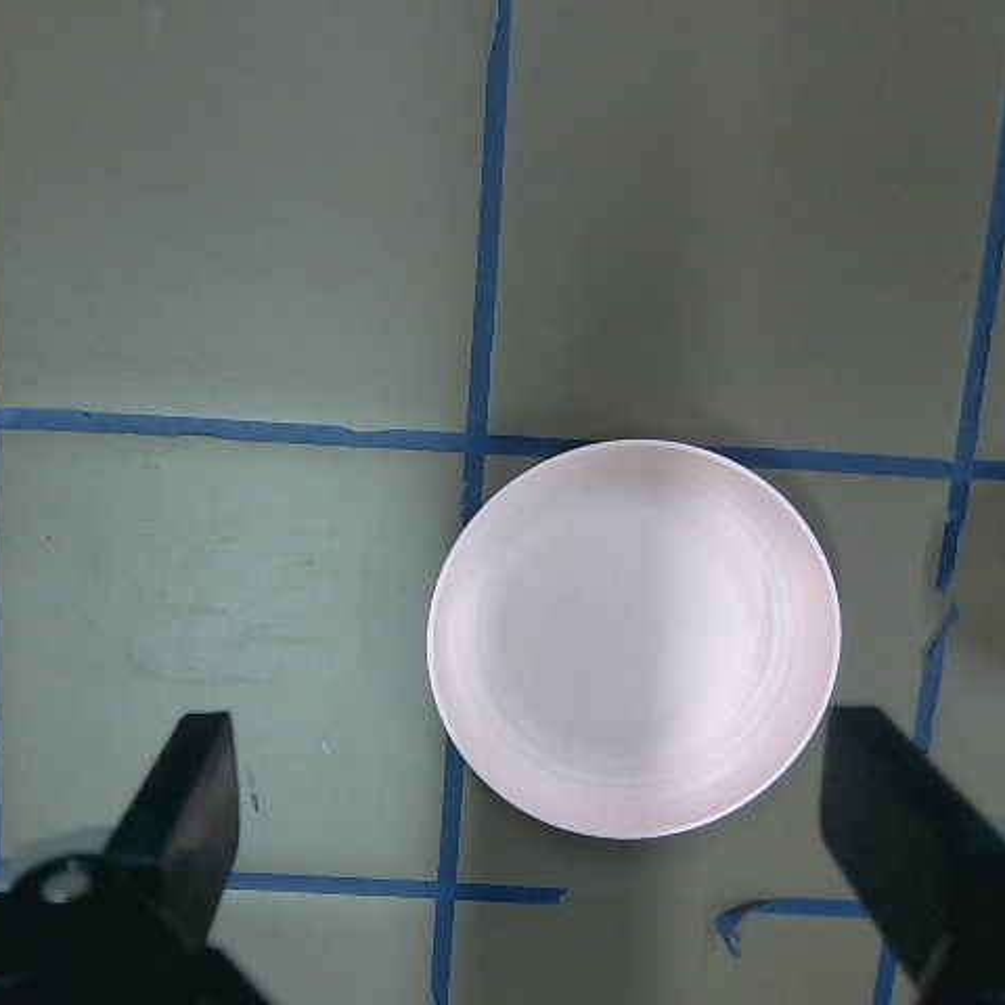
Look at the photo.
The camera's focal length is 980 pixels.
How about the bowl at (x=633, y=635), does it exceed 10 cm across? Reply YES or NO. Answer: YES
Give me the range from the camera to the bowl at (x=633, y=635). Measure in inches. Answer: 19.4 in
